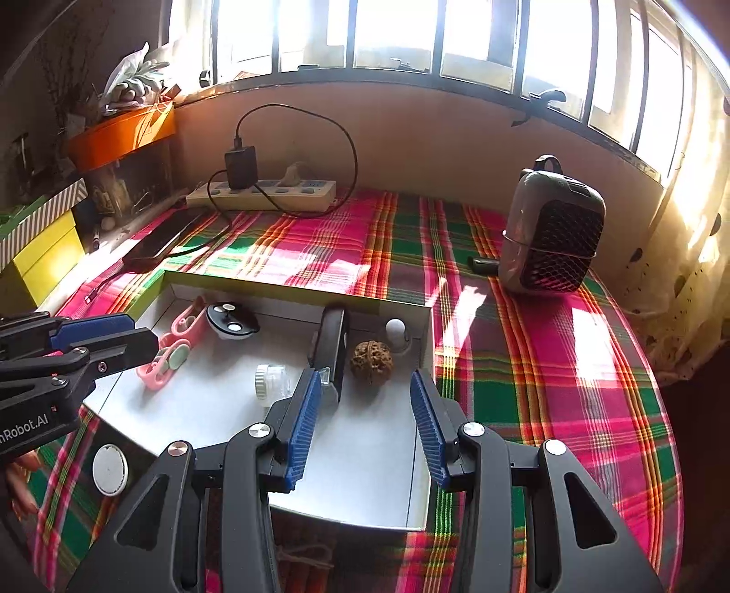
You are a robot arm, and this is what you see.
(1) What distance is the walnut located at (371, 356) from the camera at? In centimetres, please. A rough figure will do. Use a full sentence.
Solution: Measured from the camera, the walnut located at (371, 356) is 17 cm away.
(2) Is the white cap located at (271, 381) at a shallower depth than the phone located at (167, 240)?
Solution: yes
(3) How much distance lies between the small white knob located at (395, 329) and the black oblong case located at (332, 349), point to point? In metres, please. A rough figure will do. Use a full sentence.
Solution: The distance of the small white knob located at (395, 329) from the black oblong case located at (332, 349) is about 0.04 m.
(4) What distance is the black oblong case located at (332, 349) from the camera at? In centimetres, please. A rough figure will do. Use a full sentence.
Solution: Measured from the camera, the black oblong case located at (332, 349) is 17 cm away.
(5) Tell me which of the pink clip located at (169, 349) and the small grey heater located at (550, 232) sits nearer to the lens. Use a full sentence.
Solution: Of the small grey heater located at (550, 232) and the pink clip located at (169, 349), the one nearer the lens is the pink clip.
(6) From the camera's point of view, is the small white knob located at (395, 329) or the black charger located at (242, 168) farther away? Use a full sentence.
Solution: Between the black charger located at (242, 168) and the small white knob located at (395, 329), the one lying at greater depth is the black charger.
